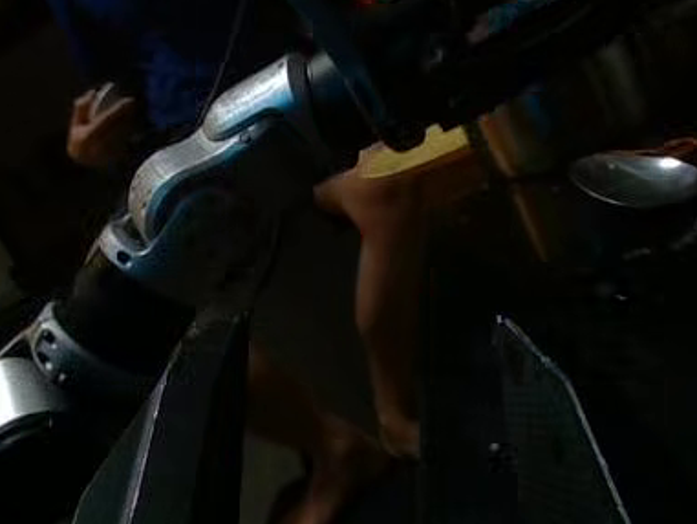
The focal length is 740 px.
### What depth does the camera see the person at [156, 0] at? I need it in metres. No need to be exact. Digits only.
1.01

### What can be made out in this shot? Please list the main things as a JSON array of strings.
["jointed metal robot arm", "dark gripper jaws", "person's bare legs", "hand", "blue clothing", "shiny spoon-like metal object", "yellow object"]

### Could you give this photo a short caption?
Robot arm in a dim room

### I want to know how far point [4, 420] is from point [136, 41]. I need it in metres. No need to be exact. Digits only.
0.83

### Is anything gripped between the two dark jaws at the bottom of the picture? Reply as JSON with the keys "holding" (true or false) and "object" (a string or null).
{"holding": false, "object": null}

